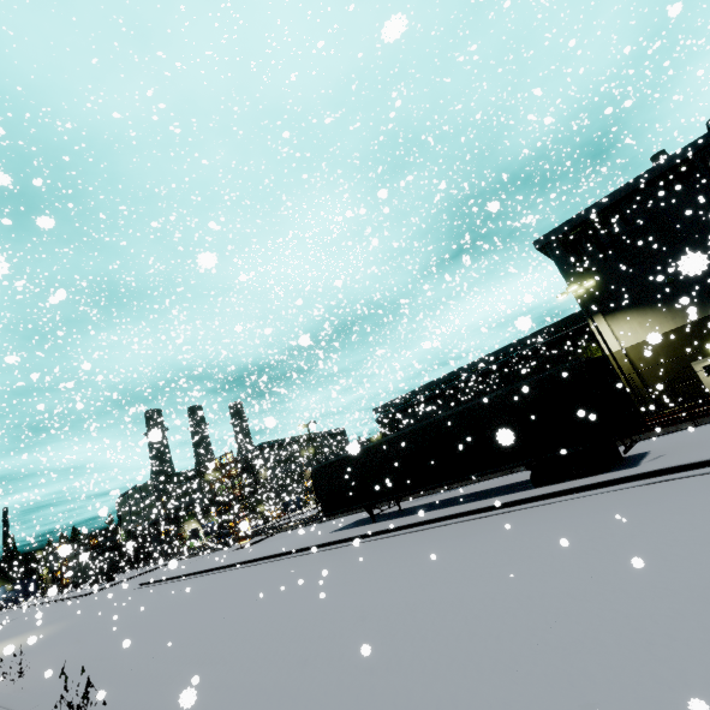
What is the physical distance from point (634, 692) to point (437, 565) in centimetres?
644

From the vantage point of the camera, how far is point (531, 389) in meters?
14.2

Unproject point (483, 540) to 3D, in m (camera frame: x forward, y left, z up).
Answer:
(10.62, -3.48, -5.05)

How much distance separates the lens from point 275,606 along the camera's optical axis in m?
10.9

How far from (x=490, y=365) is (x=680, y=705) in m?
43.1

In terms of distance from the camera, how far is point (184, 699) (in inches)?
130

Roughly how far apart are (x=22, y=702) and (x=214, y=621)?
14.5ft

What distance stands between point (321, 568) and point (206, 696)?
25.4 feet

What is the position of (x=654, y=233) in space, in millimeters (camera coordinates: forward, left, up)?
(28245, -21487, 8726)

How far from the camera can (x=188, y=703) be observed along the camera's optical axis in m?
3.30

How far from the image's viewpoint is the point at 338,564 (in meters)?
13.8

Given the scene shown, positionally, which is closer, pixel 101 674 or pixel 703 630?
pixel 703 630

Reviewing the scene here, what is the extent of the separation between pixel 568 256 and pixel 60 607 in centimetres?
5733

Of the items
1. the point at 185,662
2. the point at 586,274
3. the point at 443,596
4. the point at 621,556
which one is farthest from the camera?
the point at 586,274

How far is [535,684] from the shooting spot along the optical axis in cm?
419

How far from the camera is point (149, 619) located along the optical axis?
1535 cm

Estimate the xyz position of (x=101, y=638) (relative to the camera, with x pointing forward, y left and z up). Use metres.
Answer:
(14.68, 9.83, -10.98)

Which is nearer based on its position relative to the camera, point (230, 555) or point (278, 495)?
point (230, 555)

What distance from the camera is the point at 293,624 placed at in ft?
29.0

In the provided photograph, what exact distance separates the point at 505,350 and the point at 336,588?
1501 inches

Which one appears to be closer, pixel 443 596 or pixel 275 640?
pixel 443 596

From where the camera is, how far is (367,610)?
810cm

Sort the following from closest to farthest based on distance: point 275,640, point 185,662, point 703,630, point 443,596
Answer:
point 703,630 → point 443,596 → point 275,640 → point 185,662
